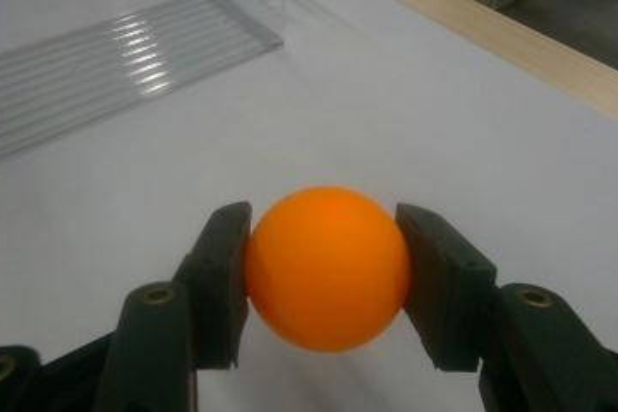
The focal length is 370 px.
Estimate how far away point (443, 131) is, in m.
0.21
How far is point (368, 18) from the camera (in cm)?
27.7
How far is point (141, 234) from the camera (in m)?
0.17
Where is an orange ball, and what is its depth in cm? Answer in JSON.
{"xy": [327, 256], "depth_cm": 6.8}
